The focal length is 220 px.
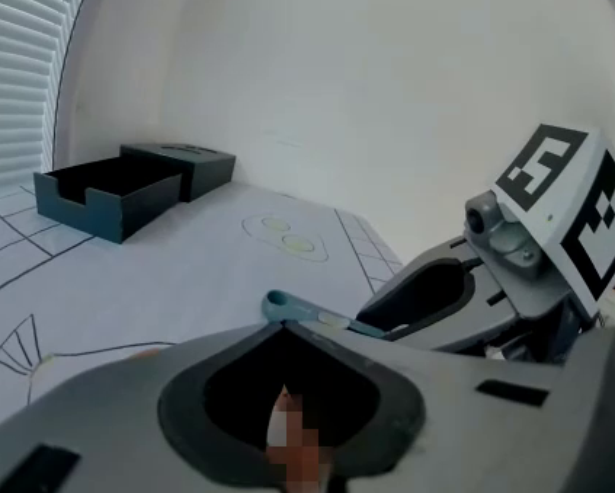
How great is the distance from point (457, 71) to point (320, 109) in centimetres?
40.5

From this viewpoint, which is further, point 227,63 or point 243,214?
point 227,63

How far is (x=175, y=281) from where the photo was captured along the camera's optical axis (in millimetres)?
159

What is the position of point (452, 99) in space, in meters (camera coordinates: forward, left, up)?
(0.463, -0.402, 0.373)

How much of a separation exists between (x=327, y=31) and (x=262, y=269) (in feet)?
1.886

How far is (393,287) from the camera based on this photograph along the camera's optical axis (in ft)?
0.583

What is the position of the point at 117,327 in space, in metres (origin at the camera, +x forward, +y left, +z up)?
(0.102, 0.113, -0.054)

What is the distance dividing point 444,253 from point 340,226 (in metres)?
0.285

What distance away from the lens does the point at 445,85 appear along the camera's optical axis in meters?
0.448

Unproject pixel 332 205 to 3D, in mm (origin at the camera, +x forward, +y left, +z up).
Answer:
(562, -65, 104)

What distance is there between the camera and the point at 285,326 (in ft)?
0.342

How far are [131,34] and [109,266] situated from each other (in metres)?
0.510

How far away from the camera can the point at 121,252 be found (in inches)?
6.22

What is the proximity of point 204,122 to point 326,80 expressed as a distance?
1.061ft

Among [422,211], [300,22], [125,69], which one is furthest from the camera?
[422,211]

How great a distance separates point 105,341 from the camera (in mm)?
91

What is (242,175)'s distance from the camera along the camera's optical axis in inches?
20.42

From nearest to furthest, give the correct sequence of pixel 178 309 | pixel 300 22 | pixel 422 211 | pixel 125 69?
pixel 178 309, pixel 125 69, pixel 300 22, pixel 422 211

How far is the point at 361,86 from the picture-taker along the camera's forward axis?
44.8 centimetres

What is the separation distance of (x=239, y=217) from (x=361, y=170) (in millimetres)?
350

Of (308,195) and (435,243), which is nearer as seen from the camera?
(308,195)

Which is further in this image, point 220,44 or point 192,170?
point 220,44

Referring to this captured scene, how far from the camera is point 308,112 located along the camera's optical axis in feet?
1.536
